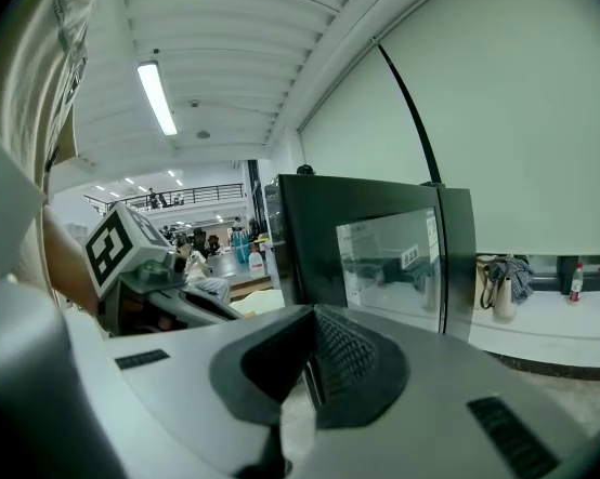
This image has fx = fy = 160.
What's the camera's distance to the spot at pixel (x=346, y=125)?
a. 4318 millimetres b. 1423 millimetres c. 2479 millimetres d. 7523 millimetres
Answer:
b
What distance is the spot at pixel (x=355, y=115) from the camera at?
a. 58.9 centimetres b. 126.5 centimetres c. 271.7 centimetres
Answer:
b
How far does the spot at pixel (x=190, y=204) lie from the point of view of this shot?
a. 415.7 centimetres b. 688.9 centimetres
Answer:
b
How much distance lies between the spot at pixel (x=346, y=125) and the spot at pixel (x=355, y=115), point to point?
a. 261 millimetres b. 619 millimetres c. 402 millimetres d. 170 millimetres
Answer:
d
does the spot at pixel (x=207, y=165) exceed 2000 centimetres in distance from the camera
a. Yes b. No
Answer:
b
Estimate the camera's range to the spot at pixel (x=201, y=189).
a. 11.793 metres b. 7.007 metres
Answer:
b
